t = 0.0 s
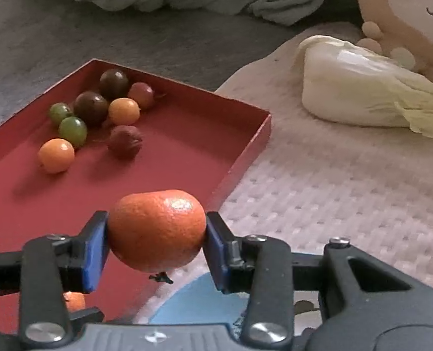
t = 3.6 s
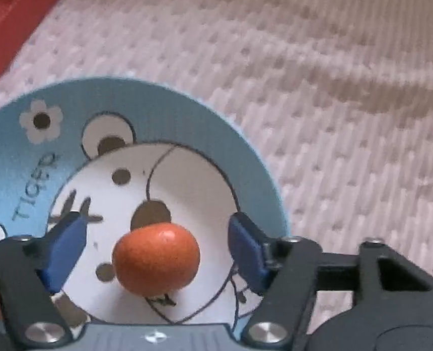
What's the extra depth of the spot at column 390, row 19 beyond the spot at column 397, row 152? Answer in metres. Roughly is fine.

0.05 metres

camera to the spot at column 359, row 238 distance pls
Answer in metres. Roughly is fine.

0.20 metres

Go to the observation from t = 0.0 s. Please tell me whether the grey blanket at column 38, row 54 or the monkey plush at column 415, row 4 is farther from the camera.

the grey blanket

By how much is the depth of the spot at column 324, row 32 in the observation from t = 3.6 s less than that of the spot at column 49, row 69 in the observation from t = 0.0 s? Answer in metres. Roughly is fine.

0.22 metres

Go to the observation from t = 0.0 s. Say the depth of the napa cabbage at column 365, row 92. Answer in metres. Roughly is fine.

0.35 metres

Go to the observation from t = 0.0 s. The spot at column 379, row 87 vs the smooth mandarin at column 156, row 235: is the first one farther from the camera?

yes

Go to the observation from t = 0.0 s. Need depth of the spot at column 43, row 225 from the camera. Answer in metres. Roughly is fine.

0.31 metres

